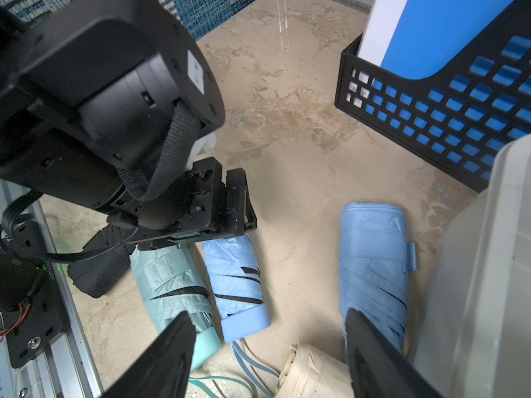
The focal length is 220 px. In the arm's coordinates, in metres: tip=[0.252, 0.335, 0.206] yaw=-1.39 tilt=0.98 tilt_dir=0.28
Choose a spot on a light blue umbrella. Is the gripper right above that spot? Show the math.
Light blue umbrella: pixel (233, 276)
Spot straight below the gripper: (291, 329)
Gap right in the picture: about -0.063 m
Gap up in the picture: about 0.050 m
Picture right, in the arm's axes = (cos(yaw), sin(yaw)) = (cos(-1.39), sin(-1.39)) = (0.180, -0.984)
Picture up, in the arm's axes = (-sin(yaw), cos(yaw)) = (0.984, 0.180)
Move = gap right * picture right + gap up * picture up = -0.063 * (0.180, -0.984) + 0.050 * (0.984, 0.180) = (0.038, 0.071) m
Goal = tip + move = (0.252, 0.335) + (0.038, 0.071) = (0.290, 0.406) m
Length of the move = sqrt(0.038^2 + 0.071^2) = 0.081 m
Lined up (within 0.02 m)? 0.081 >= 0.02, so no
